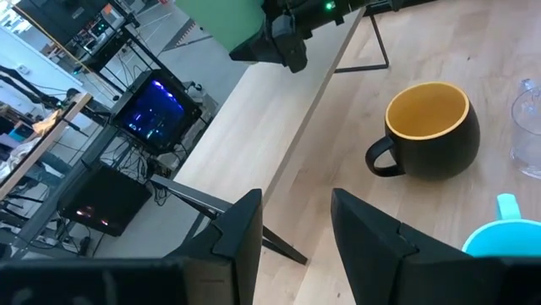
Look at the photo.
Q: If I crop the image to keep only what lies left of the gripper, will the light blue mug at pixel [508, 237] still be in the crop?
A: No.
Q: To slide the black mug at pixel [431, 140] toward the centre of the photo, which side of it should I push, right or left?
A: Right.
Q: Would the horizontal pixel coordinate of the centre be larger than that of the light blue mug at pixel [508, 237]?
A: No.
